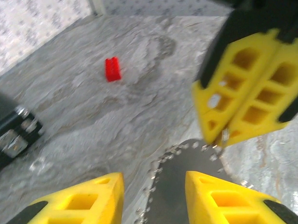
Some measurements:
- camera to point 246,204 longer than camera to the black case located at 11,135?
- nope
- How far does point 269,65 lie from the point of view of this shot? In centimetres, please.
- That's 8.5 centimetres.
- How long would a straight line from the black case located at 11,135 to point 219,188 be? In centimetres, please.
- Best guess: 31.6 centimetres.
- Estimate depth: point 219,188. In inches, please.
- I'd estimate 2.8 inches.
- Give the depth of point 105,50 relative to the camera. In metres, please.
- That's 0.518 metres.
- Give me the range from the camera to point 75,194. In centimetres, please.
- 7.2 centimetres from the camera.
